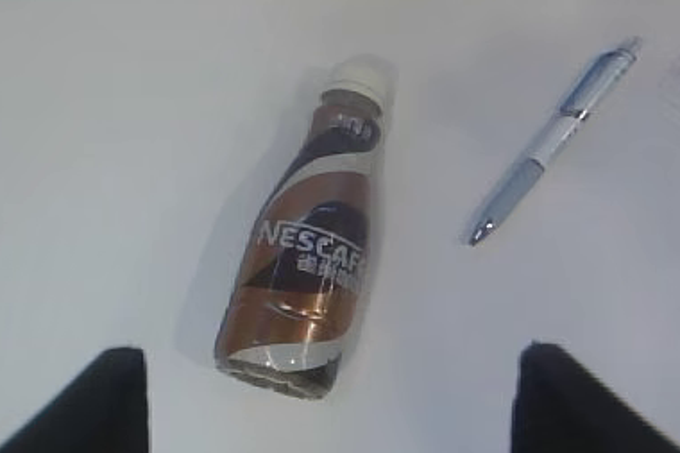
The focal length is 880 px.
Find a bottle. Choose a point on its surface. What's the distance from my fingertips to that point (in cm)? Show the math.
Where the fingertips would meet: at (331, 409), depth ≈ 12.0 cm
Bottle: at (290, 321), depth ≈ 38.4 cm
Forward = object depth - fingertip depth = 38.4 - 12.0 = 26.4 cm
Right of the fingertips ≈ -1.3 cm
Down from the fingertips ≈ 3.1 cm
Distance = sqrt(forward^2 + right^2 + down^2) = sqrt(26.4^2 + (-1.3)^2 + 3.1^2) = 26.6 cm
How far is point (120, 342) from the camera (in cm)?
44.0
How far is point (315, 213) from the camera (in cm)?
40.3
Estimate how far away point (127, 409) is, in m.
0.105
